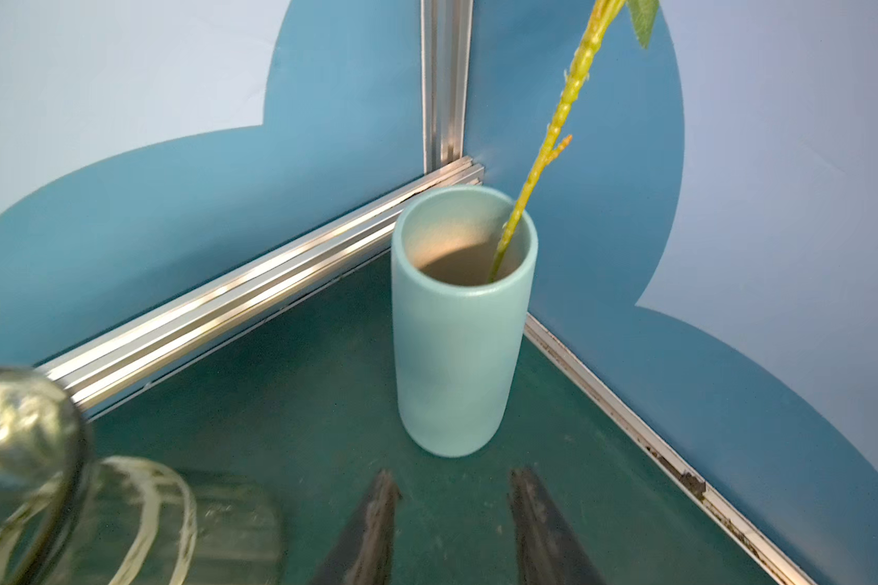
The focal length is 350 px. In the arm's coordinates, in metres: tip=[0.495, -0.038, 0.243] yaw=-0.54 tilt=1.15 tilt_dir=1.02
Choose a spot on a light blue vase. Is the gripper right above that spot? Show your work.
Light blue vase: at (459, 318)
Going straight down, the gripper lands at: (447, 567)
Offset right in the image ≈ 0.001 m
Offset up in the image ≈ 0.084 m
Image right, in the arm's axes = (cos(yaw), sin(yaw)) = (cos(-0.54), sin(-0.54)) = (0.858, -0.514)
Image up, in the arm's axes = (-sin(yaw), cos(yaw)) = (0.514, 0.858)
Move = offset right × image right + offset up × image up = 0.001 × (0.858, -0.514) + 0.084 × (0.514, 0.858) = (0.044, 0.072) m
New position = tip + move = (0.495, -0.038) + (0.044, 0.072) = (0.539, 0.034) m
Distance to move = √(0.044² + 0.072²) = 0.084 m
Lined up (within 0.02 m)? 0.084 ≥ 0.02, so no
